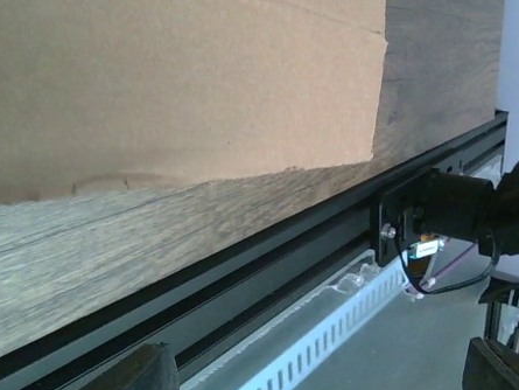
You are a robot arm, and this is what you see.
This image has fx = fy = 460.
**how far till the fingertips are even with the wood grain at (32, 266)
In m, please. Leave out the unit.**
0.079

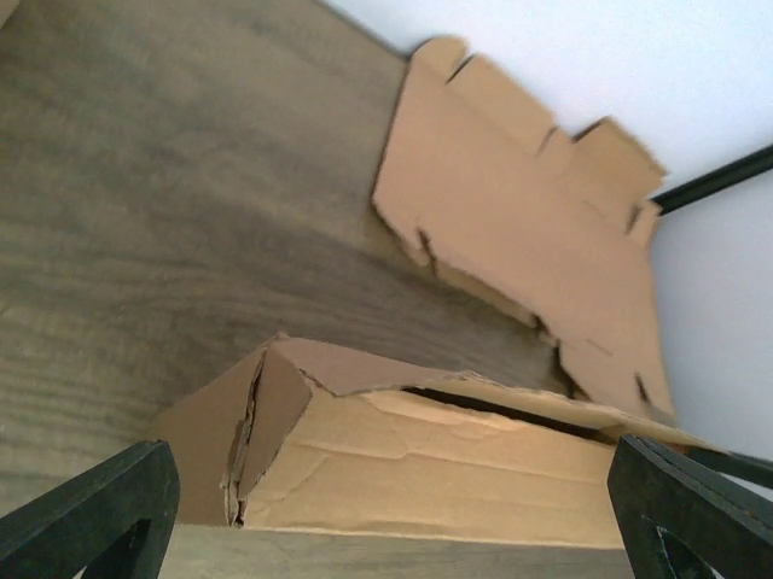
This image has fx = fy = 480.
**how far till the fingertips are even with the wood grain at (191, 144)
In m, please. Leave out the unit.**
0.331

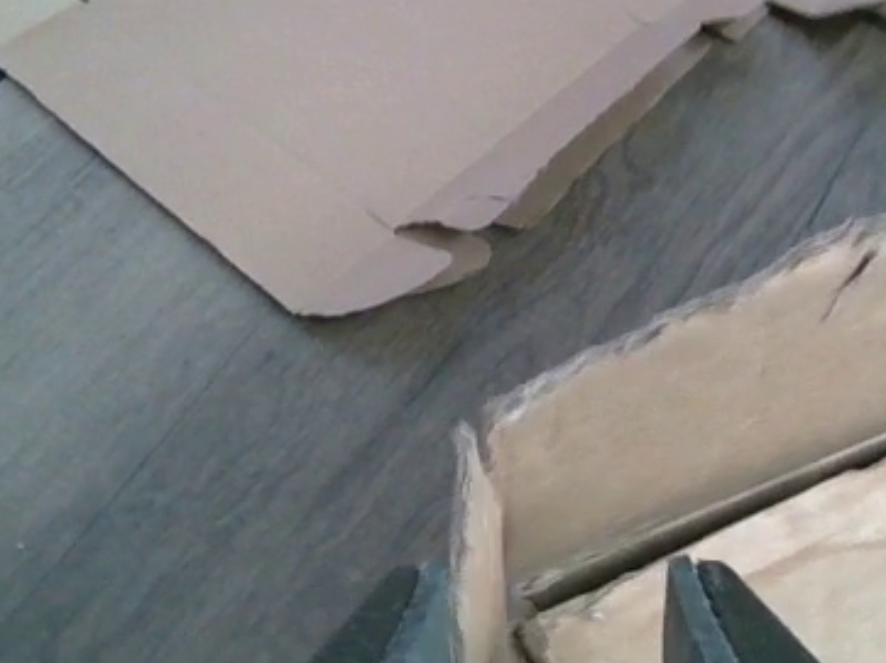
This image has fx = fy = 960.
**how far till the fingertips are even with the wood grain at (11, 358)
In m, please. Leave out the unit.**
0.276

